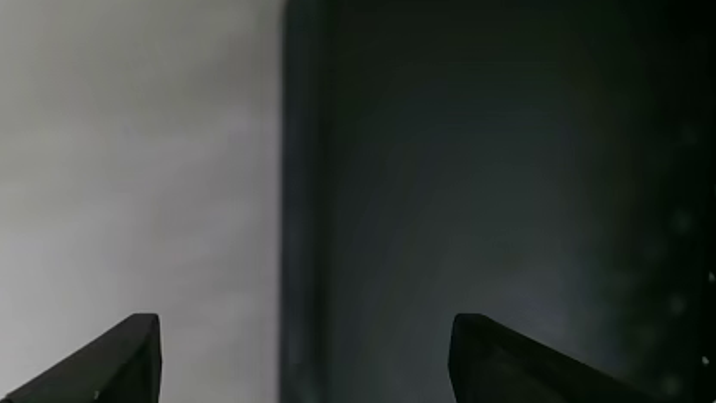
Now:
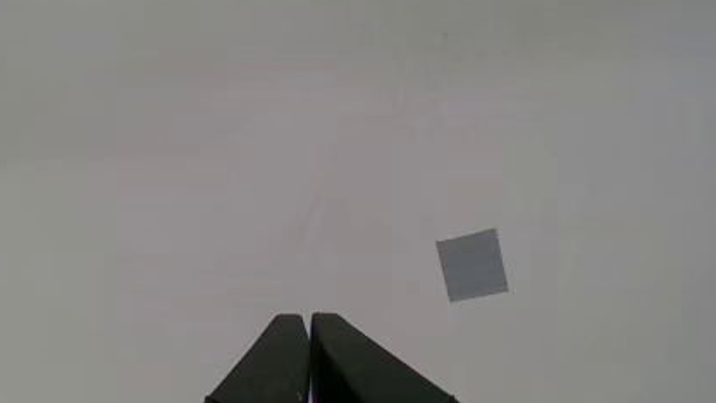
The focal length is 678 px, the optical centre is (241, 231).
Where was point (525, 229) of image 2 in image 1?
out of view
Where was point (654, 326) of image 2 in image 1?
out of view
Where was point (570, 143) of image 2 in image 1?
out of view
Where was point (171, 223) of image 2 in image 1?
out of view
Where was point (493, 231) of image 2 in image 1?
out of view
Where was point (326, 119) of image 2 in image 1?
out of view
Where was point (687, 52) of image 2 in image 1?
out of view
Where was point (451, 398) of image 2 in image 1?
on the gripper
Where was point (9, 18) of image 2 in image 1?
out of view
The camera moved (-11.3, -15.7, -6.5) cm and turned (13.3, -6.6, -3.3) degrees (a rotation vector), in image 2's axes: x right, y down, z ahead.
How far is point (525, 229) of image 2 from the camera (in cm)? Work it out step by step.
In image 1: out of view, so can't triangulate
Depth by eye: about 24.5 cm
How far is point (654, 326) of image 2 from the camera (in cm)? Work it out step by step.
In image 1: out of view, so can't triangulate
Depth by eye: about 24.2 cm
